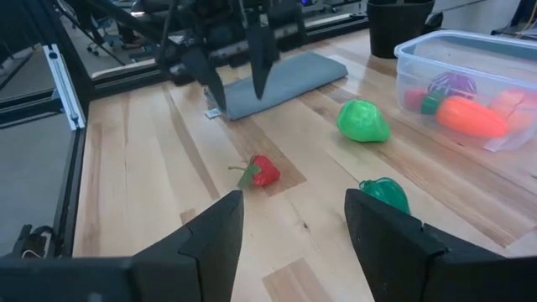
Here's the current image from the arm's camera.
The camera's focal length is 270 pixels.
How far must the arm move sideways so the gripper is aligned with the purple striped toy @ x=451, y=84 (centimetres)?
18.9 cm right to line up with the purple striped toy @ x=451, y=84.
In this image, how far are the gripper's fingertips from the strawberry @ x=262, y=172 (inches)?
It measures 6.6 in.
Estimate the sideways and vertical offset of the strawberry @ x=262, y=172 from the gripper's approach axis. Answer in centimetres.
The sideways and vertical offset from the gripper's axis to the strawberry @ x=262, y=172 is 1.8 cm left and 6.0 cm down.
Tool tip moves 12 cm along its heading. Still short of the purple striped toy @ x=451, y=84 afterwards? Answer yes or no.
Yes
